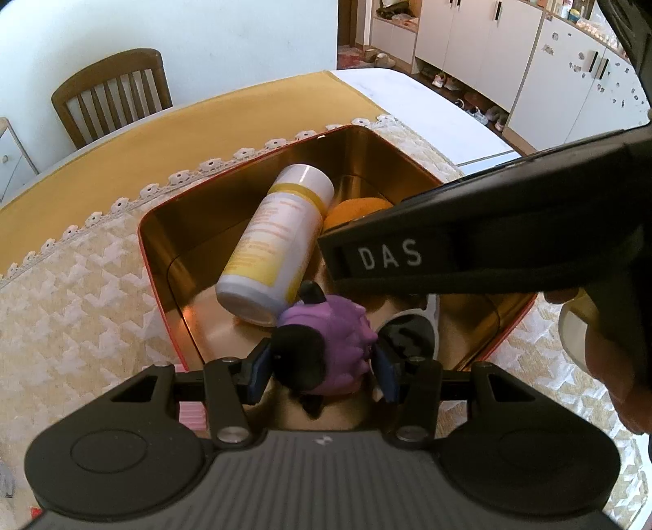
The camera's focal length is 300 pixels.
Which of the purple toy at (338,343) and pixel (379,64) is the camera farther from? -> pixel (379,64)
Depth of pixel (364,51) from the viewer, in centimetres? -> 231.1
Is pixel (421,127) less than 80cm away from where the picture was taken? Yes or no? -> yes
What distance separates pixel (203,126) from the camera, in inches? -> 12.7
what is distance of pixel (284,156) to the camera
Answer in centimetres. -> 20.6
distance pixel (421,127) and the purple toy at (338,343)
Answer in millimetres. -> 311
